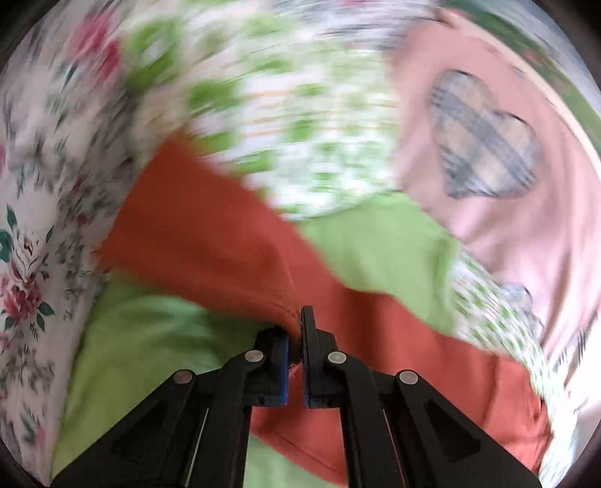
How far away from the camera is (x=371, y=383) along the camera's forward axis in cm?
6.3

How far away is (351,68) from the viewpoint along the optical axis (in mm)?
189

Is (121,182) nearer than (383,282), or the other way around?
(121,182)

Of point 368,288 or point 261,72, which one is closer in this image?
point 261,72

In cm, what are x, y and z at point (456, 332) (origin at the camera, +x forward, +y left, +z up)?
(23.2, -20.4, -10.2)

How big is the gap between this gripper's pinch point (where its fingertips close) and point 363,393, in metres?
0.076

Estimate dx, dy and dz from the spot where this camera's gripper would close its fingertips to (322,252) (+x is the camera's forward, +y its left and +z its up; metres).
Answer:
(0.109, -0.028, 0.035)

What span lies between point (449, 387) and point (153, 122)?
0.345 meters

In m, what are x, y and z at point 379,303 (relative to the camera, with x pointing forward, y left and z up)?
(0.196, -0.075, -0.046)

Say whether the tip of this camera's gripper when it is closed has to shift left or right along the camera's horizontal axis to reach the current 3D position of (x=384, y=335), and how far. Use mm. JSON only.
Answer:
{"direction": "right", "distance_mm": 73}

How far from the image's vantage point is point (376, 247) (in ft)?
0.916

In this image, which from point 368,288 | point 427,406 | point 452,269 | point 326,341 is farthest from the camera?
point 452,269

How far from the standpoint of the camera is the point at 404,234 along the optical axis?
31.7cm

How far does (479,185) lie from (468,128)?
94 millimetres

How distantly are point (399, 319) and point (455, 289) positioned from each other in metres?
0.172

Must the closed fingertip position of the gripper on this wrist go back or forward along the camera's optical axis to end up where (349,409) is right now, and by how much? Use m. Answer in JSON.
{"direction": "back", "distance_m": 0.077}

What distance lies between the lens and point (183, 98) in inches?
4.67

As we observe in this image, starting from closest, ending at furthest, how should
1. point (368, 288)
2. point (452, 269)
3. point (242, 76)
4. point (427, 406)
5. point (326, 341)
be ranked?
point (427, 406)
point (326, 341)
point (242, 76)
point (368, 288)
point (452, 269)

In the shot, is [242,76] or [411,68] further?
[411,68]

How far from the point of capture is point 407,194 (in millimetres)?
364

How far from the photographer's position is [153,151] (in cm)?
13.3

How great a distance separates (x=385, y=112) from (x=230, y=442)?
351 mm

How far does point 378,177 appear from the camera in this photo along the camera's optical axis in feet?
1.029

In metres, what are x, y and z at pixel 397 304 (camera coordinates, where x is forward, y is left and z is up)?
(0.203, -0.097, -0.050)

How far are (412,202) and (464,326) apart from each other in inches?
8.85

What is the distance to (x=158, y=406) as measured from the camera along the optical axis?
0.165 feet

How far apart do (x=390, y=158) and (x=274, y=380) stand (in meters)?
0.343
